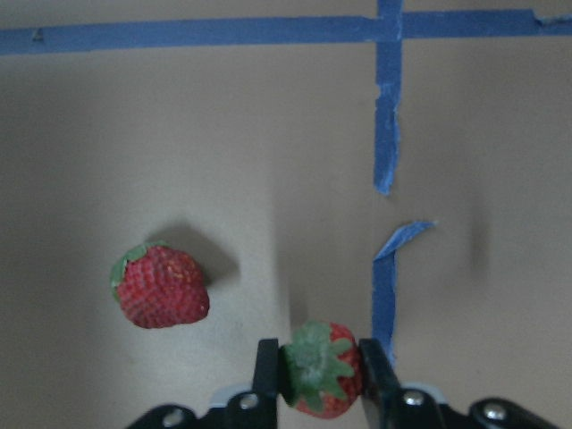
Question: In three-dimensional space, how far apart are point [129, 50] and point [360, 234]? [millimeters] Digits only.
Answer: 117

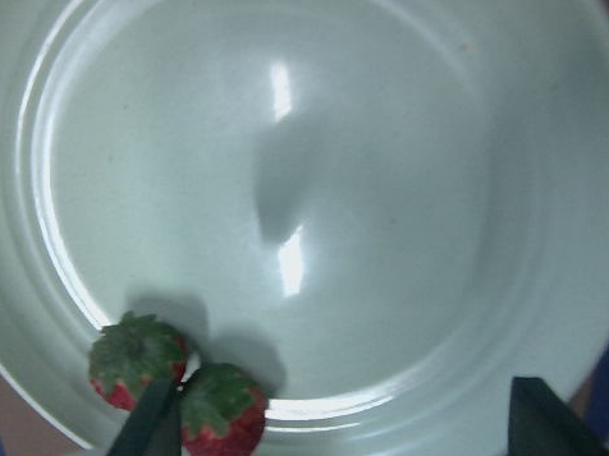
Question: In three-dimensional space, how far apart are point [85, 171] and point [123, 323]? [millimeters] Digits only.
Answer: 51

